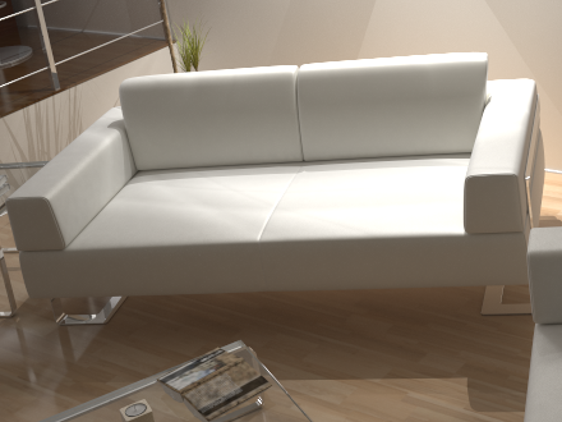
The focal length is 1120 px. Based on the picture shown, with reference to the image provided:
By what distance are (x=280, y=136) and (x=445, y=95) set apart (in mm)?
656

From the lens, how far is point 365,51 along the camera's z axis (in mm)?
5168

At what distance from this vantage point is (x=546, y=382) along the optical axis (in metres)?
2.78

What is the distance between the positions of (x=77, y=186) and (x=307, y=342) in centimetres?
99

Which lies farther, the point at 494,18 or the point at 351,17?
the point at 351,17

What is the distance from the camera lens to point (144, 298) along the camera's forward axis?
441cm

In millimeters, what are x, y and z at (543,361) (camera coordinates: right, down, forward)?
(662, 376, 2866)

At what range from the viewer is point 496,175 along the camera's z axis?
11.3 feet

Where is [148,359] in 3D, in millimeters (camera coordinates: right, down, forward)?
(-440, 492, 4001)

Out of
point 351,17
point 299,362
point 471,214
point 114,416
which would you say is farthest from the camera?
point 351,17

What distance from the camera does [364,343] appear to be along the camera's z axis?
383cm

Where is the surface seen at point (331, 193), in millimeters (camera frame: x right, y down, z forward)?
(178, -61, 3975)

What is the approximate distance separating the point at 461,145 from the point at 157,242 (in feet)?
3.73

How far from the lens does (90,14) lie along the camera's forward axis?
641cm

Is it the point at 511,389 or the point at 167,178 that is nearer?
the point at 511,389

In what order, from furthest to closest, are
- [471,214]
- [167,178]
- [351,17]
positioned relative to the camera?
[351,17] → [167,178] → [471,214]

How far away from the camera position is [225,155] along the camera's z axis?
4.38 meters

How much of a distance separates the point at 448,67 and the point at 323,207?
2.32ft

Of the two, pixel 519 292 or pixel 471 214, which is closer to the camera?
pixel 471 214

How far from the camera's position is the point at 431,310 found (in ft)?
12.9

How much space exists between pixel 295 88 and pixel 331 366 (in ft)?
3.54

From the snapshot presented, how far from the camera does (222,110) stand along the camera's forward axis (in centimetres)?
433

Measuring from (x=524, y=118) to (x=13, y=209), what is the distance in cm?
178
